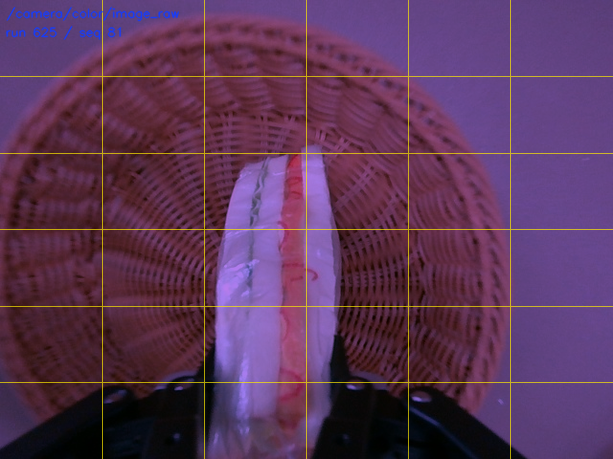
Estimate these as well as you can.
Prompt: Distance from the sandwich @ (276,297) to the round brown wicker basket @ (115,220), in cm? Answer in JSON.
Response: {"answer_cm": 15.3}

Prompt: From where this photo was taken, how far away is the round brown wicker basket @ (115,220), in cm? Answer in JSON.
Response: {"answer_cm": 24.2}

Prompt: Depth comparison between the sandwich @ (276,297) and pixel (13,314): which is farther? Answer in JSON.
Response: {"answer": "pixel (13,314)"}

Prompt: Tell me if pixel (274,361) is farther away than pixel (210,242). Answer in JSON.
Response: {"answer": false}

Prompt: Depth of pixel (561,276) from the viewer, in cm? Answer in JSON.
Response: {"answer_cm": 24.2}

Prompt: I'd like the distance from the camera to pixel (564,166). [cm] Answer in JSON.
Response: {"answer_cm": 22.9}

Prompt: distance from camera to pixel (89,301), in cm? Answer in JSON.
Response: {"answer_cm": 25.1}

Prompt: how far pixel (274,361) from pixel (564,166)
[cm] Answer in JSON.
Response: {"answer_cm": 21.4}

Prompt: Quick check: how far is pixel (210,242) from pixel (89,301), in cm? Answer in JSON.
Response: {"answer_cm": 9.5}

